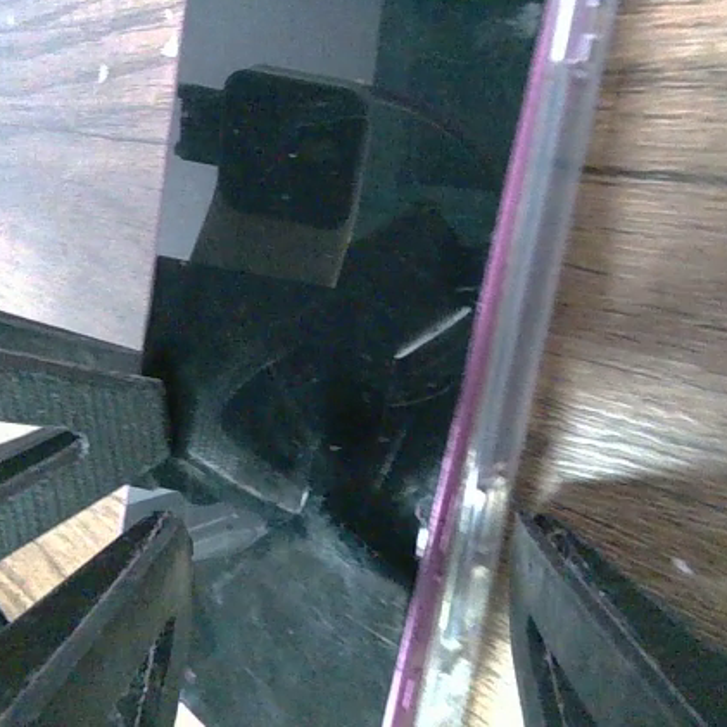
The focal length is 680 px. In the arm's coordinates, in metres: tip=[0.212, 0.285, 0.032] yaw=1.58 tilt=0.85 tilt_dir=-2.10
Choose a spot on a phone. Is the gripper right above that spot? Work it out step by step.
Phone: pixel (375, 152)
Where the gripper would land: (391, 539)
Offset right in the image ≈ -0.003 m
Offset up in the image ≈ 0.057 m
Image right, in the arm's axes = (cos(yaw), sin(yaw)) = (cos(1.58), sin(1.58)) = (-0.009, 1.000)
Image up, in the arm's axes = (-sin(yaw), cos(yaw)) = (-1.000, -0.009)
Move = offset right × image right + offset up × image up = -0.003 × (-0.009, 1.000) + 0.057 × (-1.000, -0.009) = (-0.057, -0.004) m
Goal = tip + move = (0.212, 0.285) + (-0.057, -0.004) = (0.155, 0.281) m
Length of the move = √((-0.057)² + (-0.004)²) = 0.057 m
Lined up (within 0.02 m)? 0.057 ≥ 0.02, so no
